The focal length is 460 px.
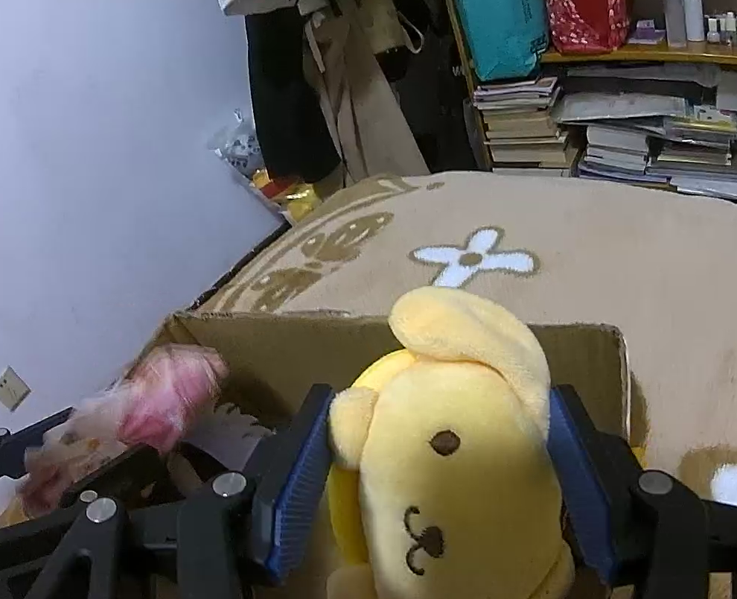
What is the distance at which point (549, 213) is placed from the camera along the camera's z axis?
1.344 ft

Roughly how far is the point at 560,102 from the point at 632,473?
3.502 ft

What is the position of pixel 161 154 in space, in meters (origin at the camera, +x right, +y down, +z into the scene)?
(-0.559, -0.367, 1.083)

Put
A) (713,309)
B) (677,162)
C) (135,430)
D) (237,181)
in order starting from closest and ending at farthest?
(135,430)
(713,309)
(677,162)
(237,181)

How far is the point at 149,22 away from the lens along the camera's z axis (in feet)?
3.08

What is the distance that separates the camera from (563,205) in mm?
411

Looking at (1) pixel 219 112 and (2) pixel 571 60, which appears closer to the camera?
(2) pixel 571 60

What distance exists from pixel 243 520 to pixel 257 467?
0.047 feet

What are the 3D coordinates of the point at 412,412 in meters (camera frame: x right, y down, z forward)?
(0.010, 0.027, 0.106)

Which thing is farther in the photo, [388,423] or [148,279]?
[148,279]

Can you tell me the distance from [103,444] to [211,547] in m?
0.16

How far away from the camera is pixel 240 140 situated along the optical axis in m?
1.14

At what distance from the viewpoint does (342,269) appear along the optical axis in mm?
446

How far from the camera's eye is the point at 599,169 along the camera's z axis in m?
0.95

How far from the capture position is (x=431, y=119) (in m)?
1.11

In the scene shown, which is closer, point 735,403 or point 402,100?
point 735,403

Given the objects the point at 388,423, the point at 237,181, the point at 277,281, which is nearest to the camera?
the point at 388,423

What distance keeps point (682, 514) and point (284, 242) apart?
0.56 metres

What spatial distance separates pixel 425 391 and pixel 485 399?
0.048ft

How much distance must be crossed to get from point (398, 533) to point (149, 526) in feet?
0.19

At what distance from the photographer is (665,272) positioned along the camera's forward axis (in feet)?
0.98

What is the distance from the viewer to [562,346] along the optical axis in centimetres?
15.7

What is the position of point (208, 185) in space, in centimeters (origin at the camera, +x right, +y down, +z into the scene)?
(-45.6, -30.7, 120.4)
